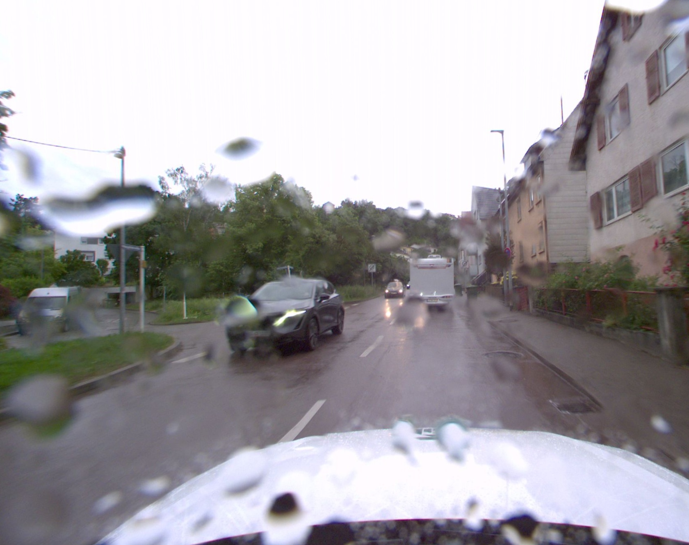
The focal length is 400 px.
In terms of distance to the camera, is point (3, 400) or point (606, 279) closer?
point (3, 400)

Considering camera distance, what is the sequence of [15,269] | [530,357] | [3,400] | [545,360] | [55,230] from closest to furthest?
1. [3,400]
2. [545,360]
3. [530,357]
4. [15,269]
5. [55,230]

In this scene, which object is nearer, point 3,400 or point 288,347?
point 3,400

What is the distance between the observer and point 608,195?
1343 cm

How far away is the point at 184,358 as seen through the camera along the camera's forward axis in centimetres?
915

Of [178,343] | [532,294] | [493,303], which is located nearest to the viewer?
[178,343]

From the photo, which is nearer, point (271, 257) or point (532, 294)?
point (532, 294)

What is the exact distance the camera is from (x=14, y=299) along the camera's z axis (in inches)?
1247

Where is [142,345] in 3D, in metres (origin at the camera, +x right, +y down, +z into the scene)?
(-4.17, 1.56, 9.64)

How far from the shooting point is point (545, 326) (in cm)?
1029

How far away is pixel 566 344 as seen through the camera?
7.32 meters

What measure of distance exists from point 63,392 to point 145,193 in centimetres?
5484

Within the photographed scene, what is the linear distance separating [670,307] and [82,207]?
314ft

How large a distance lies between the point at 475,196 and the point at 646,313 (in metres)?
42.3

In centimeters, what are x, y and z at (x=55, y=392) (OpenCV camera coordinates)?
(-381, 161, 636)

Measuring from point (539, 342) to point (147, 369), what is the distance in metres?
7.67

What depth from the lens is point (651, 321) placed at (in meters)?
6.29

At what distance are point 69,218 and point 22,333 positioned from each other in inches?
2636

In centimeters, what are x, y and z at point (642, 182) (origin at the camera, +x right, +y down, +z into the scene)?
(849, -257, 992)

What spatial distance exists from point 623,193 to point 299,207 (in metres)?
34.2

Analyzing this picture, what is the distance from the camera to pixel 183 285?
1594 inches

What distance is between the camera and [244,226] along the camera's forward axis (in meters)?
40.8

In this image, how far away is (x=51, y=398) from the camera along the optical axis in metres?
6.09
